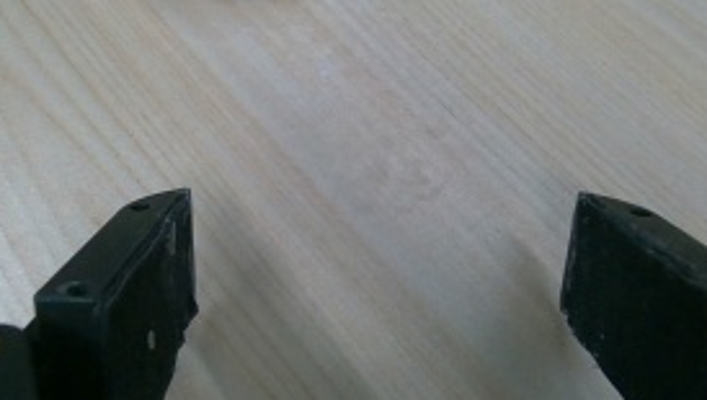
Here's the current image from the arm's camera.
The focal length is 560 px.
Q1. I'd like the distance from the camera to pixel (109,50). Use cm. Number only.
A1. 12.8

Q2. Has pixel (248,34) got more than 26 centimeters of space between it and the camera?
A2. No.

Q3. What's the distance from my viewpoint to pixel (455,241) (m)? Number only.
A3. 0.116

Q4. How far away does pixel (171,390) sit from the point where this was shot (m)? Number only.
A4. 0.107

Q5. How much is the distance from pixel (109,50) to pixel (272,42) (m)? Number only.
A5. 0.038

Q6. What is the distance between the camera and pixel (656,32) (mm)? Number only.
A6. 130

